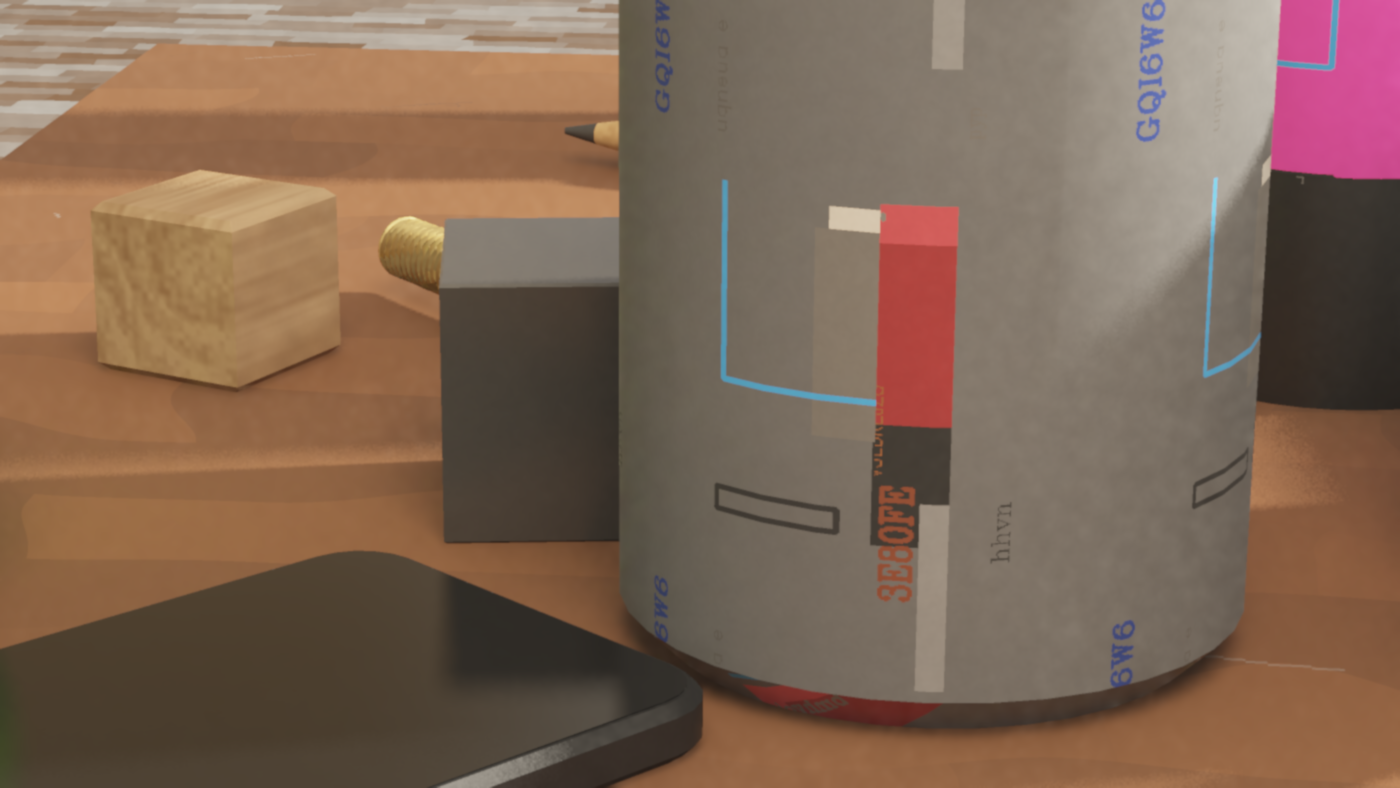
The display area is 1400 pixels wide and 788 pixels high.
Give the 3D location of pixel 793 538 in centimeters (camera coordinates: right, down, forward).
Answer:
(1.2, 1.8, 39.9)

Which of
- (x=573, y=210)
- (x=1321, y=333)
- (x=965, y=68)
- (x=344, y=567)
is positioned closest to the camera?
(x=965, y=68)

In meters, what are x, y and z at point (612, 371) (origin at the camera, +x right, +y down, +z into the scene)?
(-0.013, -0.003, 0.465)

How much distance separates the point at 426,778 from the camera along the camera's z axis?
37.2cm

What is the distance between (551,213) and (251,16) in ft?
13.100

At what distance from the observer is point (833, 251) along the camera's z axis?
0.386 meters

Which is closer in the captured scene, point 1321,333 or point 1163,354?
point 1163,354

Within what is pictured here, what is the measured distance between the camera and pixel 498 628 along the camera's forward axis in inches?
16.43

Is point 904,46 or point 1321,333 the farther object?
point 1321,333

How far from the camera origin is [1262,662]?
16.91 inches

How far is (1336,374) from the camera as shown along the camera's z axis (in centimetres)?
53.6

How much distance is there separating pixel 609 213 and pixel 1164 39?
292mm

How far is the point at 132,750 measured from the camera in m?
0.379

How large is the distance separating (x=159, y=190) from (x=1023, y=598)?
21.6 cm

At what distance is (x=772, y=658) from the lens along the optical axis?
40.5 centimetres

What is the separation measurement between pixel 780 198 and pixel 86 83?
3.841 metres

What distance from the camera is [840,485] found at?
0.394m

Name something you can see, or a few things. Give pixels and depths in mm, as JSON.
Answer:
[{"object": "block", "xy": [530, 379], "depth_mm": 465}]
